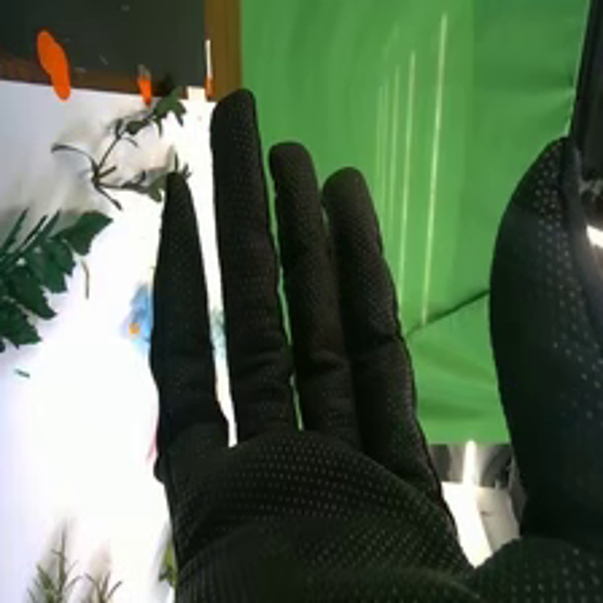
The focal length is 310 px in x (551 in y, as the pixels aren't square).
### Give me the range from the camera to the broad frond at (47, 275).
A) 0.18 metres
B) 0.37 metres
A

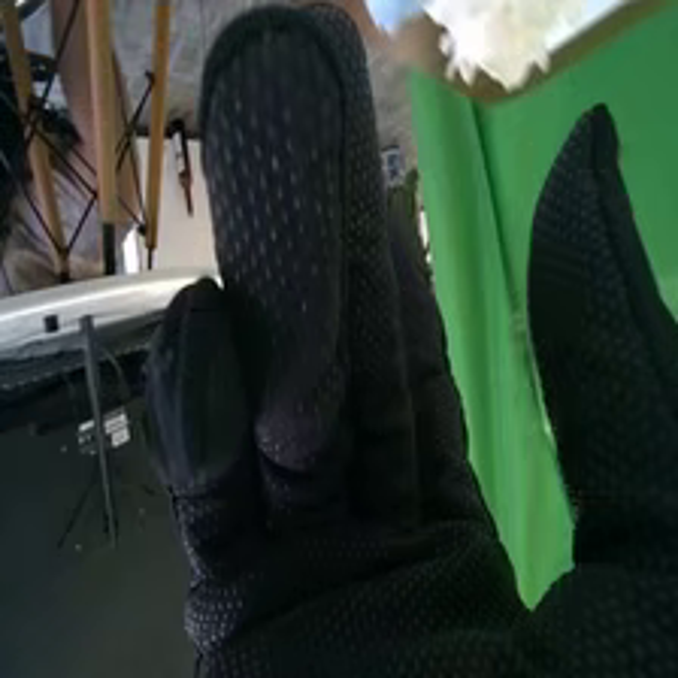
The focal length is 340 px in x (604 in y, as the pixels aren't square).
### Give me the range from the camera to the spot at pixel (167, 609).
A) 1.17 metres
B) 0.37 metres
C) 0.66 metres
C

